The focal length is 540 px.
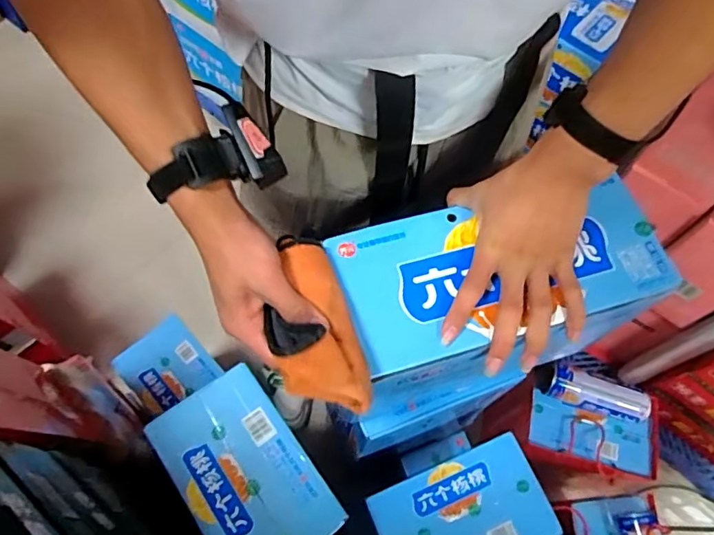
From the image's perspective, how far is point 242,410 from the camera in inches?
25.01

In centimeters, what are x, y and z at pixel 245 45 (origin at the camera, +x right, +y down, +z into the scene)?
(-10.0, -20.0, 48.5)

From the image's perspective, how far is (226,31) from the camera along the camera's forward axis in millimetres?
470

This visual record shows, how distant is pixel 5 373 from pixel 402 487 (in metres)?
0.682

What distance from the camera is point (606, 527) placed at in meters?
0.901

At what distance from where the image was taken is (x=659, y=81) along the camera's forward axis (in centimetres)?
35.9

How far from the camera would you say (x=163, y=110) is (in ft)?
1.317

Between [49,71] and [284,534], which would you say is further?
[49,71]

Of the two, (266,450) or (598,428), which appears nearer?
(266,450)

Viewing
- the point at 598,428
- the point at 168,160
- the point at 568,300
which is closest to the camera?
the point at 168,160

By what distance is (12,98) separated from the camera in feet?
5.591

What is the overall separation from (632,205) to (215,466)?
52.1 cm

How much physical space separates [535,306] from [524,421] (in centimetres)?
64.0

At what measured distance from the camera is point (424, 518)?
682 mm

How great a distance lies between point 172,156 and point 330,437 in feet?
3.050

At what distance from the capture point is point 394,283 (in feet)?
1.571

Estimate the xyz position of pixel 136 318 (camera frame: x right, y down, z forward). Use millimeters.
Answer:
(-548, 126, 1343)

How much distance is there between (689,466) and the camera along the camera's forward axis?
123.6 centimetres

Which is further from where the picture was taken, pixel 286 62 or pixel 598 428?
pixel 598 428

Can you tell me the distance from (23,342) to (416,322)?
2.633ft

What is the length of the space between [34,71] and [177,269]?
0.911m

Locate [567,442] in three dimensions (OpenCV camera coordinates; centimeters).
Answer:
(37.4, 31.1, 95.6)

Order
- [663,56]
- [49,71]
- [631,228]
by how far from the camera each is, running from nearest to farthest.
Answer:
[663,56]
[631,228]
[49,71]
